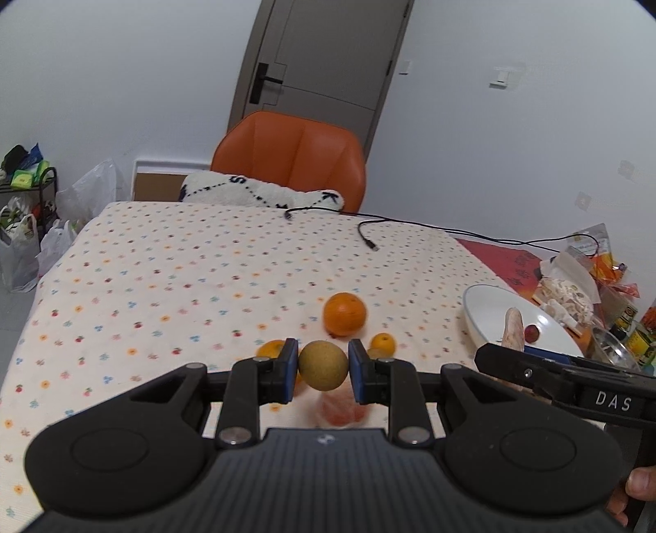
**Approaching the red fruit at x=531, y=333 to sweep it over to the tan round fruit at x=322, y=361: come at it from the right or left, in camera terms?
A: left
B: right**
B

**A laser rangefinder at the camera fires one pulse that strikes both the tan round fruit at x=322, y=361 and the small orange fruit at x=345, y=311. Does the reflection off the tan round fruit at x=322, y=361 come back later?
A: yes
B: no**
B

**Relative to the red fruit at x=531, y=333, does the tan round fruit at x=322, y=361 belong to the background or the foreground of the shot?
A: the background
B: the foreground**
B

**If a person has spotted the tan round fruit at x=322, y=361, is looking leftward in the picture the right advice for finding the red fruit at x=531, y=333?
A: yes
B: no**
B

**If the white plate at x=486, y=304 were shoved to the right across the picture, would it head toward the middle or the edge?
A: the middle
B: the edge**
B

